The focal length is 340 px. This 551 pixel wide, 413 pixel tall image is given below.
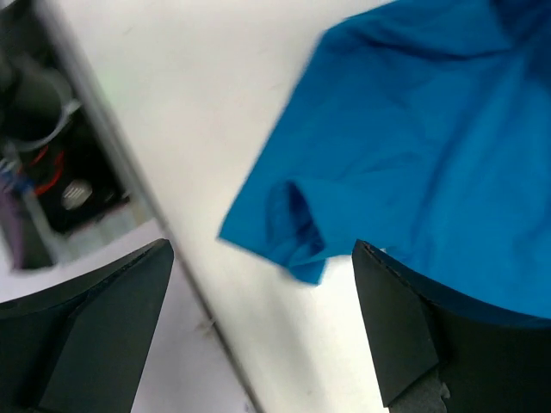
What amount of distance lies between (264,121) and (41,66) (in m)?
0.193

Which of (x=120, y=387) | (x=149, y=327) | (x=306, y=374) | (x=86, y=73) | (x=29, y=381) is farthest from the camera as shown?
(x=86, y=73)

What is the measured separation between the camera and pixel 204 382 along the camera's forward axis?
0.250m

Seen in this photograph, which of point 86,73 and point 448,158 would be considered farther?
point 86,73

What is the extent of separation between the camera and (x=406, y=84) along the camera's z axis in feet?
0.878

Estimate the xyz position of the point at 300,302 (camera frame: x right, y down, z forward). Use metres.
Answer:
(0.018, 0.069, 0.256)

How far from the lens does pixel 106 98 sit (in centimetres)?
28.3

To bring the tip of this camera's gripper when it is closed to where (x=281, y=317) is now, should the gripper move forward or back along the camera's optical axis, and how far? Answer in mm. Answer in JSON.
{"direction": "forward", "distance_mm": 106}

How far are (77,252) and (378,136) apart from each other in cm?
25.7

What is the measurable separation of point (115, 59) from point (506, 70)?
0.324 m

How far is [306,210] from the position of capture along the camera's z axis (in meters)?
0.257

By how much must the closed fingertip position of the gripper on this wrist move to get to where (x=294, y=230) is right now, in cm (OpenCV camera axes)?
(2.1, -0.2, 10.9)

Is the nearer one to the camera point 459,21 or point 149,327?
point 149,327

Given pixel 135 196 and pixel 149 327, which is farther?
pixel 135 196

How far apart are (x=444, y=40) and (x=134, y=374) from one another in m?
0.305

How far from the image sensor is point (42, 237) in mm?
265

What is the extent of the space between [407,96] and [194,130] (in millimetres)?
174

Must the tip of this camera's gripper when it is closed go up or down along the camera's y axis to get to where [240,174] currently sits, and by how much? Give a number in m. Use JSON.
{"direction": "up", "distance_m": 0.046}

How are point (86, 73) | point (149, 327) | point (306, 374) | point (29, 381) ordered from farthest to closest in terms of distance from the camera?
point (86, 73) → point (306, 374) → point (149, 327) → point (29, 381)

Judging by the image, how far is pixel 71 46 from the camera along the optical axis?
288 millimetres

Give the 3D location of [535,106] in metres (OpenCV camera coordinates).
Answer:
(0.205, -0.083, 0.263)

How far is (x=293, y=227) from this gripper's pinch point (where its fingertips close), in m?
0.112

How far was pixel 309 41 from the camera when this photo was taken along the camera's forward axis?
27.9 centimetres

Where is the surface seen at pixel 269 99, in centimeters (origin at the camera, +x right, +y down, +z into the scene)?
(-0.5, -9.2, 27.6)

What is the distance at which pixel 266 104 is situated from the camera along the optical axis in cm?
27.5

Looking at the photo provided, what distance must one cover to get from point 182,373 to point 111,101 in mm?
228

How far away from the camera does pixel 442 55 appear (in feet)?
0.878
